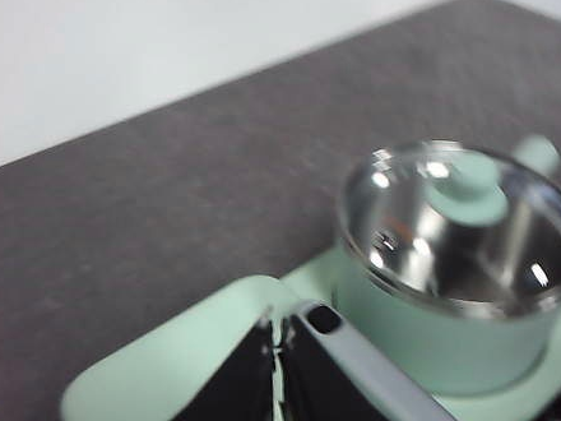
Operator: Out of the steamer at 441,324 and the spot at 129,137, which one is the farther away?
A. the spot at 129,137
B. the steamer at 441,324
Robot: A
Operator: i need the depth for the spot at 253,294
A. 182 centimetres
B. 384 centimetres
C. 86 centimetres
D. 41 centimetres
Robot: D
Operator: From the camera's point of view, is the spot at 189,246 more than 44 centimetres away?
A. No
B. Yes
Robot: B
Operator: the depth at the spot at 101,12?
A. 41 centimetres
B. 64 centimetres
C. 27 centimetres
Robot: B
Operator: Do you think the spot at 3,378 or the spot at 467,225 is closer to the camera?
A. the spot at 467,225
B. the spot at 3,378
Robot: A
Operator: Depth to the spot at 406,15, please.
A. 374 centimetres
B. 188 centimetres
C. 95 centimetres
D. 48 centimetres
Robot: C
